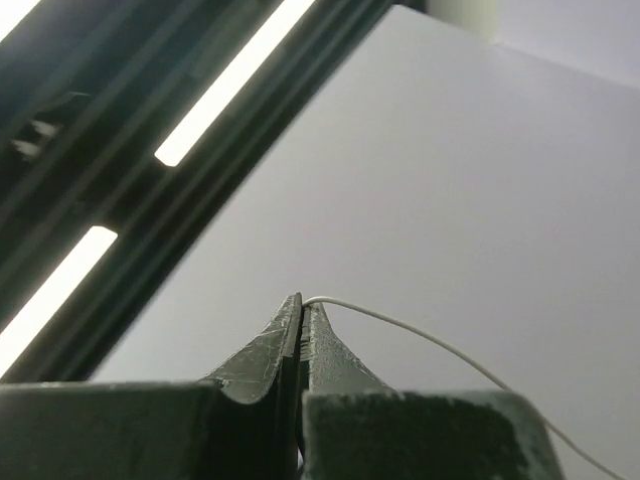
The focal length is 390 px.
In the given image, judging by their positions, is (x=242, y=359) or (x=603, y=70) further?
(x=603, y=70)

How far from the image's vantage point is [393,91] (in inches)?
36.27

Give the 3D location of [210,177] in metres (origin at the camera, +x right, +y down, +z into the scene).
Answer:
(-0.514, -0.294, 1.857)

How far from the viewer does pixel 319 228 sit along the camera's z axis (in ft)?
2.748

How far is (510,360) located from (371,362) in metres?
0.238

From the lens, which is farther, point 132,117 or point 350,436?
point 132,117

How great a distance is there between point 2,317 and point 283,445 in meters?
1.792

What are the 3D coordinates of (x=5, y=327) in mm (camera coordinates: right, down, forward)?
(-1157, 322, 1441)

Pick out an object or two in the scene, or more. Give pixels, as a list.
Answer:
- white cable (422, 333)

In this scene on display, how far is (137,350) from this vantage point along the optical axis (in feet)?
2.742

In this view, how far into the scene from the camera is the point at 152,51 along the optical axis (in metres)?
1.361

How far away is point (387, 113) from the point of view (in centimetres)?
90.3

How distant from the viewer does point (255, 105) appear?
1.857 meters

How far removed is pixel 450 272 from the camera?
29.06 inches

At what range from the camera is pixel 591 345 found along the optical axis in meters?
0.639

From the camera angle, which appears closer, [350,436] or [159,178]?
[350,436]

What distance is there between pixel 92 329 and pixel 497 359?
171.6 cm

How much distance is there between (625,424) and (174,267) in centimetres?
181.7
